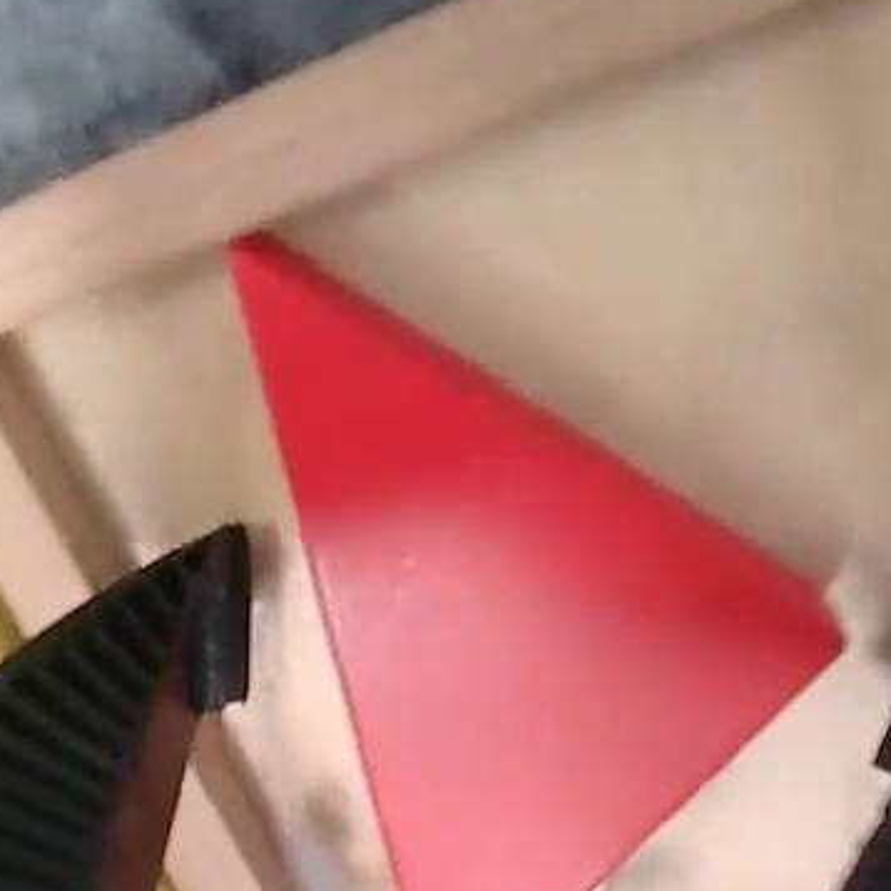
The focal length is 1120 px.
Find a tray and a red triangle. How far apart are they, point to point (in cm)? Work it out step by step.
Tray: pixel (501, 63), depth ≈ 9.3 cm
Red triangle: pixel (501, 583), depth ≈ 11.1 cm
Offset in the image plane ≈ 4.7 cm
Depth offset = 11.1 - 9.3 = 1.8 cm
Straight-line distance = sqrt(offset in the image plane^2 + depth offset^2) = sqrt(4.7^2 + 1.8^2) = 5.0 cm
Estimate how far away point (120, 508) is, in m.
0.121
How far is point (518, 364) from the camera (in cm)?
11.0
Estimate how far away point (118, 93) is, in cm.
10.3
